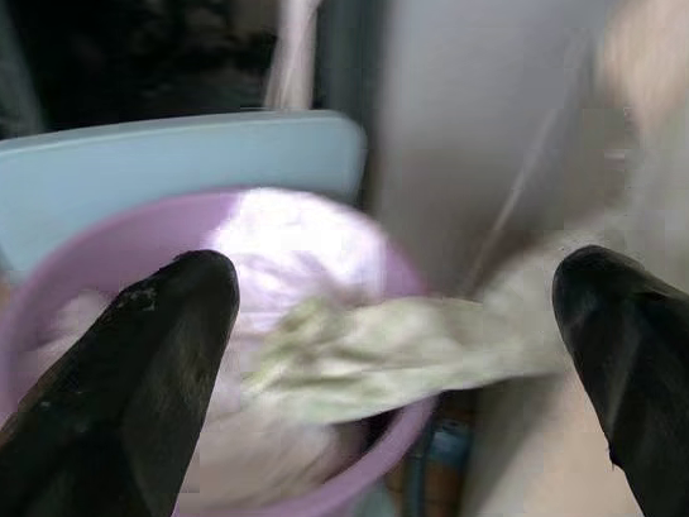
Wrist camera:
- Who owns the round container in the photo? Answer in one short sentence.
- I can't tell who owns it from the photo.
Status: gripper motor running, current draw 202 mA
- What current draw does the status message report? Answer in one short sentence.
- The reported current draw is 202 mA.
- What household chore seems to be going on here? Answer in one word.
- Laundry
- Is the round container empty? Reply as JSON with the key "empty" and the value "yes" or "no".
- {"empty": "no"}
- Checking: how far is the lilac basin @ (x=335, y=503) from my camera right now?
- 0.295 m.
